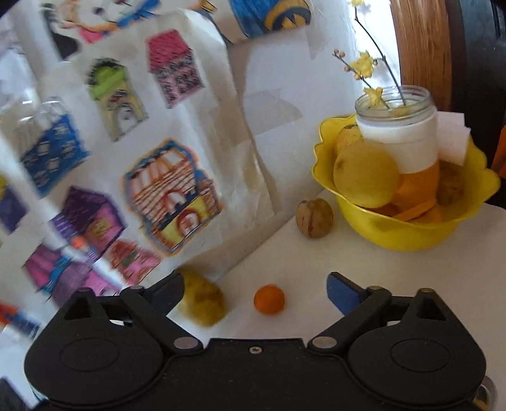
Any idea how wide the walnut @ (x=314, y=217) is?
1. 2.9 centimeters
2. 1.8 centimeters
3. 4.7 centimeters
3.
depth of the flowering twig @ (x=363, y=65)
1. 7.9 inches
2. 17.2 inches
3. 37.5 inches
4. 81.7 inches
1.
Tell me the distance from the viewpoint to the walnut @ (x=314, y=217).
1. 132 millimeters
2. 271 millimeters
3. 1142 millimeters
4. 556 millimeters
2.
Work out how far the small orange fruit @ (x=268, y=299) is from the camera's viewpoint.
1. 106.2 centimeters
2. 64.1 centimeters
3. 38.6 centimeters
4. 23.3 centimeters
4.
